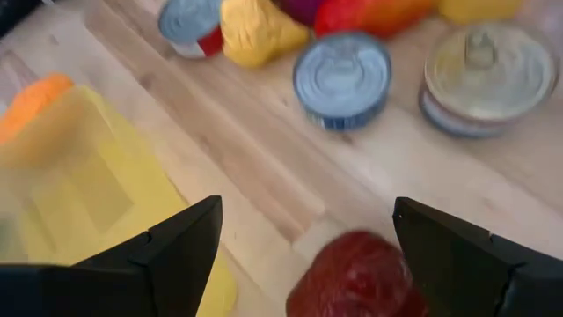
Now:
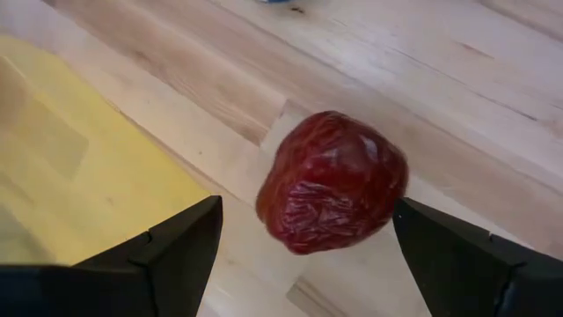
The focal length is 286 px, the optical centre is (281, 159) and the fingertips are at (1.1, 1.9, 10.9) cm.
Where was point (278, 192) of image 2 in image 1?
[316, 295]
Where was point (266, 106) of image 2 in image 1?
[306, 211]
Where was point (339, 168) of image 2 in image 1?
[378, 285]
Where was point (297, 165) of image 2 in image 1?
[340, 274]
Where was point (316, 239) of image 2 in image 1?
out of view
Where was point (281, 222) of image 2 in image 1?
out of view
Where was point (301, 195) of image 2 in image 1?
[339, 304]
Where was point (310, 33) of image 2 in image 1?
[355, 159]
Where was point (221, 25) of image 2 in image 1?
[280, 136]
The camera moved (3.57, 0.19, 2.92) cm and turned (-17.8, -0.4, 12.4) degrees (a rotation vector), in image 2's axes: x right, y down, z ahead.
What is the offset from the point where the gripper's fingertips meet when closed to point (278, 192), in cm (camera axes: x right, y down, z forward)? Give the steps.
Same point in image 1: (316, 295)
Lens distortion: small
Corrected for the turn = (316, 295) rotated by (17.8, 0.4, -12.4) degrees = (332, 188)
Disparity in x = 332 - 278 = 54 px
Pixels from centre = 332 - 281 = 51 px
Depth = (focal length * move right - pixels from centre * move ahead) / disparity = (286 * 3.57 - 51 * 2.92) / 54 = (1021.02 - 148.92) / 54 = 872.1 / 54 = 16.2 cm
Right of the camera = (x - centre x) * depth / focal length = (278 - 281) * 16.2 / 286 = -0.2 cm
Down from the camera = (y - centre y) * depth / focal length = (192 - 159) * 16.2 / 286 = 1.9 cm
From the fingertips = (right, down, depth) - fingertips = (-0.2, 1.9, 16.2) - (1.1, 1.9, 10.9) = (-1.3, 0.0, 5.3) cm
Between the fingers? no
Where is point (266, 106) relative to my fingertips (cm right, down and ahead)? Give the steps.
Same point in image 1: (306, 211)
Lens distortion: small
Corrected for the turn = (306, 211) rotated by (17.8, 0.4, -12.4) degrees = (309, 115)
Disparity in x = 309 - 266 = 43 px
Pixels from centre = 309 - 281 = 28 px
Depth = (focal length * move right - pixels from centre * move ahead) / disparity = (286 * 3.57 - 28 * 2.92) / 43 = (1021.02 - 81.76) / 43 = 939.26 / 43 = 21.8 cm
Right of the camera = (x - centre x) * depth / focal length = (266 - 281) * 21.8 / 286 = -1.1 cm
Down from the camera = (y - centre y) * depth / focal length = (106 - 159) * 21.8 / 286 = -4.0 cm
From the fingertips = (right, down, depth) - fingertips = (-1.1, -4.0, 21.8) - (1.1, 1.9, 10.9) = (-2.2, -5.9, 10.9) cm
Between the fingers? no
